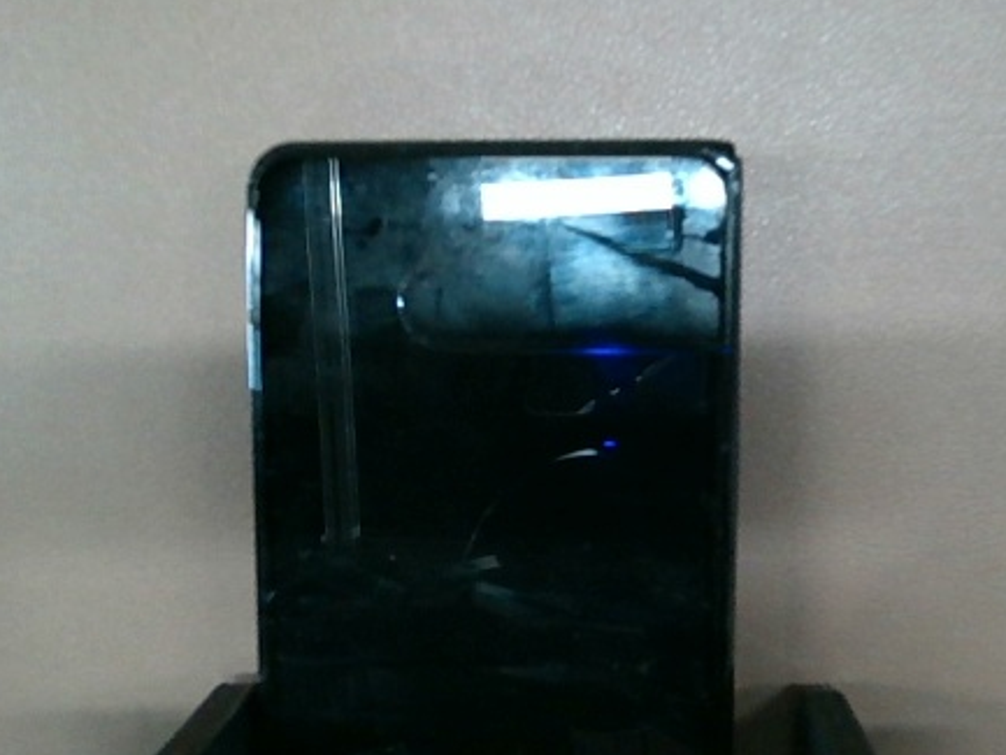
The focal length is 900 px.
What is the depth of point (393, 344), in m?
0.125
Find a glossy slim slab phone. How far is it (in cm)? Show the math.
Pixel: (493, 340)
Endpoints: (259, 528), (730, 528)
Size in the image = 730 - 259 = 471 px
True size ≈ 6.7 cm
Distance = focal length * true size / size in the image = 900 * 6.7 / 471 = 12.8 cm
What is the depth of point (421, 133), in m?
0.135
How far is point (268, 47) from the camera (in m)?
0.135
